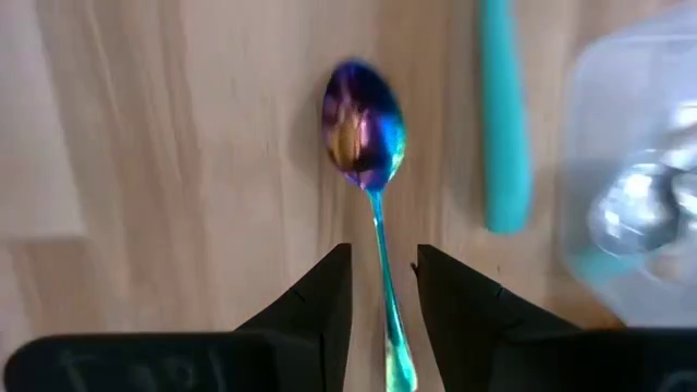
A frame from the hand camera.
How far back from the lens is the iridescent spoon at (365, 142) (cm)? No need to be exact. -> 14 centimetres
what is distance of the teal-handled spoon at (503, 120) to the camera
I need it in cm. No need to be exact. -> 16 centimetres
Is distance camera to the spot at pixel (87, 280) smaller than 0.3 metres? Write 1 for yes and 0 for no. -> 1
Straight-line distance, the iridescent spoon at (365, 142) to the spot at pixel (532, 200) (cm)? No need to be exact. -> 10 centimetres
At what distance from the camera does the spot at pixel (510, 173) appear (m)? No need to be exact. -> 0.16 metres
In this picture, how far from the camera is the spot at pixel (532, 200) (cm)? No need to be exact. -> 18 centimetres
